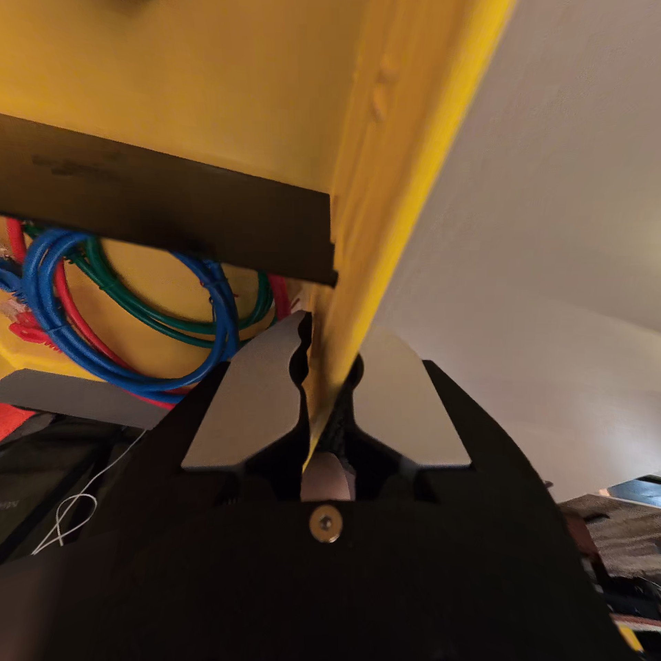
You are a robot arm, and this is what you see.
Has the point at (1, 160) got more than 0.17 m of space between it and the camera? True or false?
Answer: False
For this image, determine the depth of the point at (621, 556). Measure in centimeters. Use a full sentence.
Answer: The distance between the lens and the point at (621, 556) is 305.8 cm.
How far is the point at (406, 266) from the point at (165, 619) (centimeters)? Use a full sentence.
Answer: The real-world distance between the point at (406, 266) and the point at (165, 619) is approximately 17.0 cm.
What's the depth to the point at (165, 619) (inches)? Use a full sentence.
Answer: The point at (165, 619) sits 1.6 in from the camera.
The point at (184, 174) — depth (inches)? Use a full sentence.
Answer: Relative to the camera, the point at (184, 174) sits at a depth of 4.8 in.
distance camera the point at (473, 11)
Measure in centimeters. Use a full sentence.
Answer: The point at (473, 11) appears at a camera distance of 4.0 cm.
